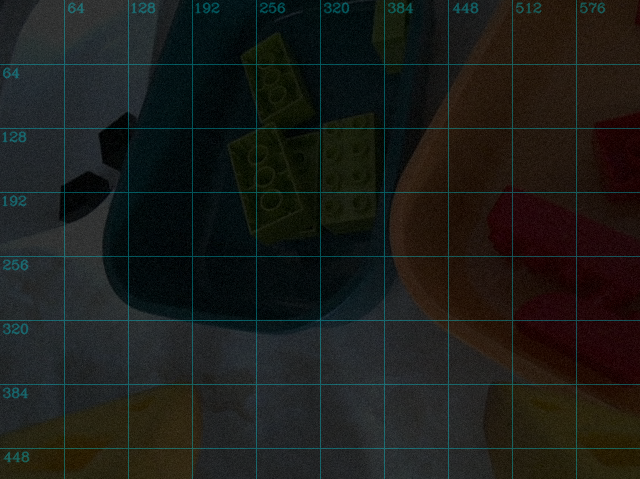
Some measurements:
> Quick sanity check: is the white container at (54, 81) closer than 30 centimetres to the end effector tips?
no
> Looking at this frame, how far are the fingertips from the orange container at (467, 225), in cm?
15.3
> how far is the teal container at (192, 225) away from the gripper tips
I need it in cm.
22.7
